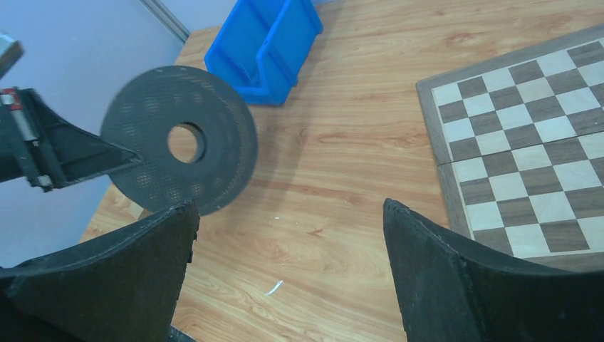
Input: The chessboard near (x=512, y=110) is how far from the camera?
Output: roughly 371 millimetres
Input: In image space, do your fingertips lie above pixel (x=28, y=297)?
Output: yep
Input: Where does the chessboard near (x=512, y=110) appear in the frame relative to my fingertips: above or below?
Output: above
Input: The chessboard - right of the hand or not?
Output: yep
